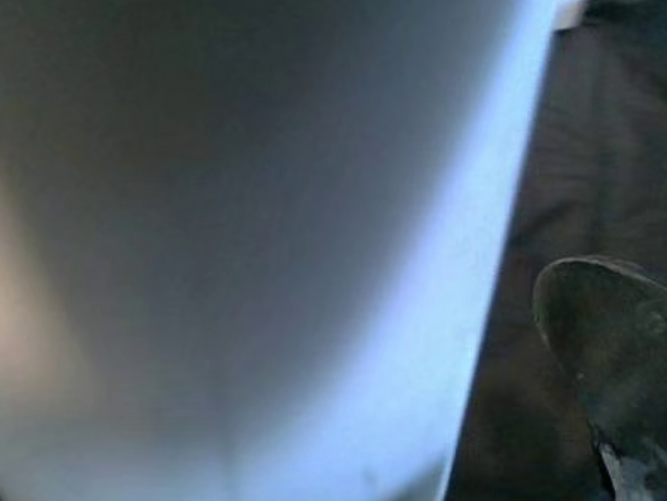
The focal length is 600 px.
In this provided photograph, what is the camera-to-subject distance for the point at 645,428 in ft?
0.237

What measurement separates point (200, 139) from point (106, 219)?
1.0cm

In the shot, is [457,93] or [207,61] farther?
[457,93]

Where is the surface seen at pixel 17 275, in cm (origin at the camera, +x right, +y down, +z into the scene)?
(-2.6, 0.2, 4.9)

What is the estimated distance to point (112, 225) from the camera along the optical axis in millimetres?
48

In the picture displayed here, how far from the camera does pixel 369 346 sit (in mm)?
60

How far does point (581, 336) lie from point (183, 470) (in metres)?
0.055

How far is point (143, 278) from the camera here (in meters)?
0.051

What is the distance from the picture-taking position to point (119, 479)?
0.060 m

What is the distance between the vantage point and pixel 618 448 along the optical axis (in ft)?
0.250

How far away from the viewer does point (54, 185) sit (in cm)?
4.5

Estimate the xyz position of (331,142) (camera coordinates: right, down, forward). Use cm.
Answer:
(0.0, -0.9, 4.8)

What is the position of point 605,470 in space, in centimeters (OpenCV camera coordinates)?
(3.5, 2.8, 8.0)

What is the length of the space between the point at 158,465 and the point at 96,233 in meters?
0.025

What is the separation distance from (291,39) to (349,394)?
3.5 centimetres

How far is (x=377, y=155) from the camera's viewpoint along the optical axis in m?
0.051

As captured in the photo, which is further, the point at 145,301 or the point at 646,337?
the point at 646,337

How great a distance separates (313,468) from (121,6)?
47 mm

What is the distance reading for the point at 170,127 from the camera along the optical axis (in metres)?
0.045
